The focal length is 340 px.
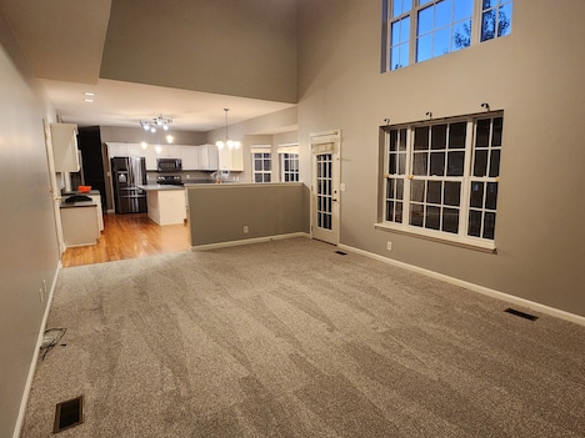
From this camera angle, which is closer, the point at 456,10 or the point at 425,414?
the point at 425,414

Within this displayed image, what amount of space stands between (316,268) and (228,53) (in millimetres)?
3873

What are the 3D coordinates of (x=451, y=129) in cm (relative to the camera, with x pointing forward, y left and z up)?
(394, -195, 110)

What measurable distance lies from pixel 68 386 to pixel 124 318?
99cm

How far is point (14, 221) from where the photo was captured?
247cm

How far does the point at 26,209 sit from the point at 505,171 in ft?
14.4

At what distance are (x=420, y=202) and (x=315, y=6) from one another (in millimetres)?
3900

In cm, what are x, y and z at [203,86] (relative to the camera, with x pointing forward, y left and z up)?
(559, 141, 213)

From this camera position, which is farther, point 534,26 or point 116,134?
point 116,134

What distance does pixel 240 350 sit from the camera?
272 cm

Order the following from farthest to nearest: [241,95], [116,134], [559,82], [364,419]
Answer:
[116,134], [241,95], [559,82], [364,419]

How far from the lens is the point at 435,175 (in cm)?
418

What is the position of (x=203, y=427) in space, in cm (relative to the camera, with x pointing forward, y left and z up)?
(194, 49, -116)

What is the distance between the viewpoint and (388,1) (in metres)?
4.50

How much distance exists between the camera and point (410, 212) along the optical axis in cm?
460

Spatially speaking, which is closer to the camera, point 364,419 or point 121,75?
point 364,419

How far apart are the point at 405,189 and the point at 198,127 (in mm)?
7571

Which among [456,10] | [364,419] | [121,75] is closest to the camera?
[364,419]

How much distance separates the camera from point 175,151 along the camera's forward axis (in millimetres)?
10757

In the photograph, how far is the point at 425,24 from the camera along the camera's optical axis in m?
4.13

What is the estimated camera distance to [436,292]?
12.2 ft

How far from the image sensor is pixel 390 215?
495 centimetres

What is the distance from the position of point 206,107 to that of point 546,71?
579 centimetres
